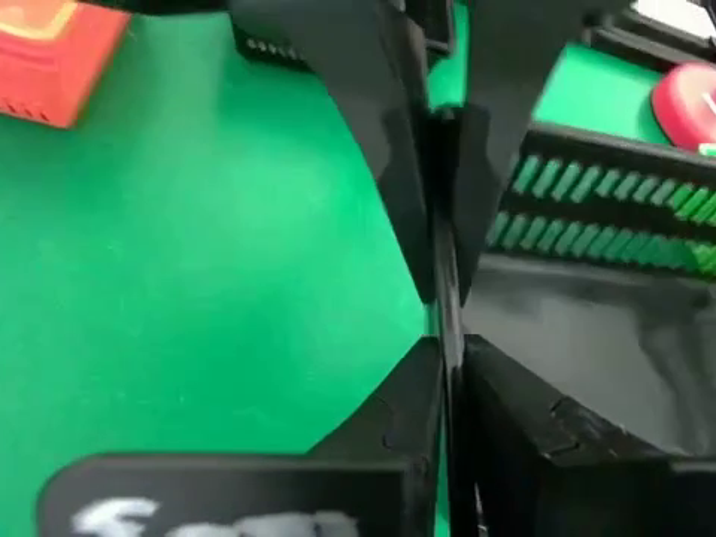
need distance the surface at (x=54, y=378) to the surface at (x=251, y=324)
3.3 inches

What is the direct line distance between the surface at (x=12, y=178) and the surface at (x=616, y=218)?
11.1 inches

More than 20 inches between the camera and the surface at (x=54, y=378)?
no

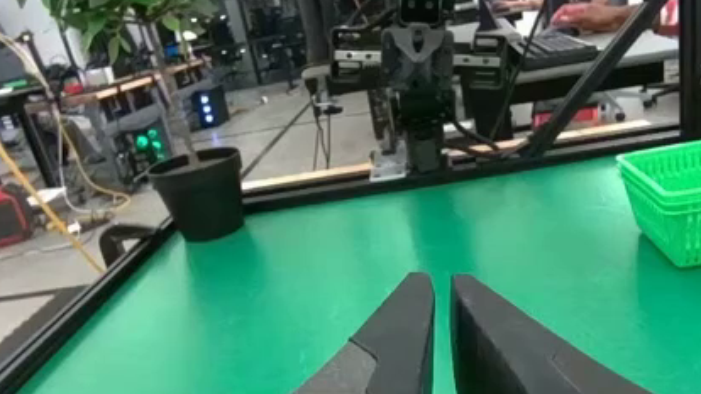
need distance the surface at (x=669, y=60) to the surface at (x=29, y=328)
108.9 inches

What is the direct line distance between the surface at (x=524, y=197) and the surface at (x=576, y=383)?
24.9 inches

More than 56 inches between the camera and the surface at (x=669, y=60)?
no

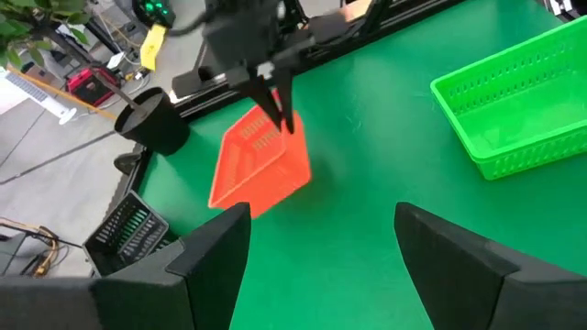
need distance the surface at (x=109, y=113) to the surface at (x=106, y=258)
144.1 inches

What is the direct line distance between the surface at (x=65, y=208) and the surface at (x=46, y=158)?
56.5 inches

More than 70 inches between the camera and the surface at (x=109, y=113)?
yes

